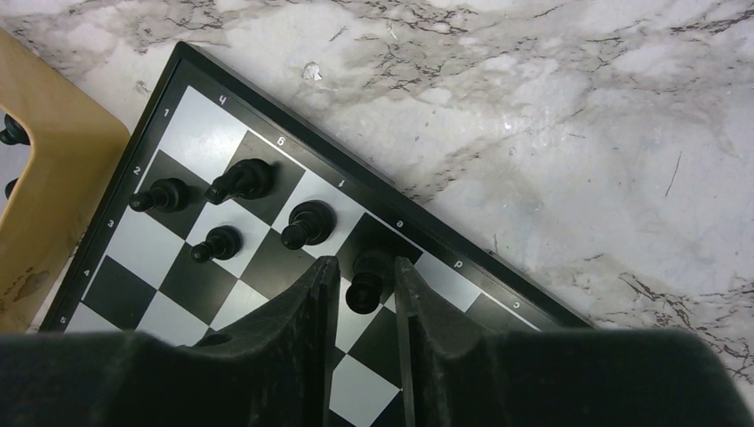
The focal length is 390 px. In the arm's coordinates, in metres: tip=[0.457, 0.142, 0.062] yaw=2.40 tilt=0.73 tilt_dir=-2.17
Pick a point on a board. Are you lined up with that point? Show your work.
Board: pixel (137, 286)
Going straight down, the gripper lands at: (372, 252)
Offset right in the picture ≈ -0.121 m
Offset up in the picture ≈ -0.022 m
Picture right, in the arm's axes = (cos(yaw), sin(yaw)) = (cos(2.40), sin(2.40)) = (-0.737, 0.675)
Picture up, in the arm's axes = (-sin(yaw), cos(yaw)) = (-0.675, -0.737)
Move = offset right × picture right + offset up × picture up = -0.121 × (-0.737, 0.675) + (-0.022) × (-0.675, -0.737) = (0.104, -0.065) m
Goal = tip + move = (0.457, 0.142) + (0.104, -0.065) = (0.561, 0.077) m
Length of the move = √(0.104² + (-0.065)²) = 0.123 m
Lined up (within 0.02 m)? 0.123 ≥ 0.02, so no
